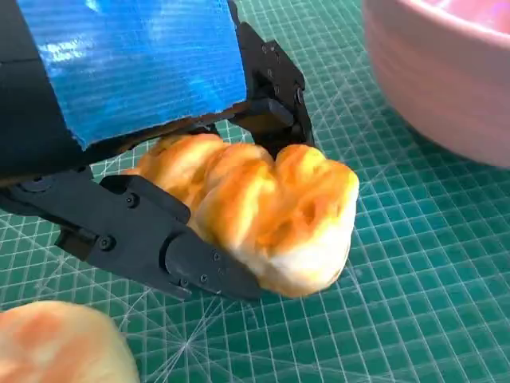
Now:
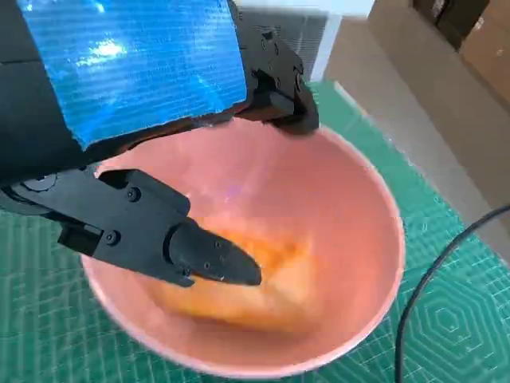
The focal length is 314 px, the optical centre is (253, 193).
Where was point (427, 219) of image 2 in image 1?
out of view
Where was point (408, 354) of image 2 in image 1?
out of view
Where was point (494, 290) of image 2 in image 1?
out of view
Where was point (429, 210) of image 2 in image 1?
out of view
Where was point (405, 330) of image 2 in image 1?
out of view
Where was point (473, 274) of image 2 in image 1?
out of view
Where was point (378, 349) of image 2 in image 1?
out of view
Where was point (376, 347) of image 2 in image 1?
out of view
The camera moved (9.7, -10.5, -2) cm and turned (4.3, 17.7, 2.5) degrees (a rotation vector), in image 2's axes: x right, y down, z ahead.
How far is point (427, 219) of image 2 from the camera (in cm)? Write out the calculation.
Match in image 1: out of view, so can't triangulate
Depth by eye ≈ 33.3 cm
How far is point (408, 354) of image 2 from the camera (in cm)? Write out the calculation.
Match in image 1: out of view, so can't triangulate
Depth by eye ≈ 24.2 cm
